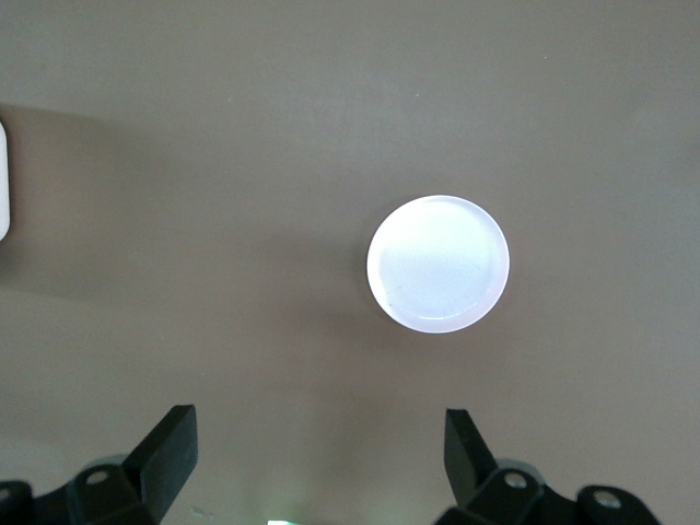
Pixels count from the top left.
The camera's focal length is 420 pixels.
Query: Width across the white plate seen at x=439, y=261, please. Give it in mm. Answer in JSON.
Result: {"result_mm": 186}
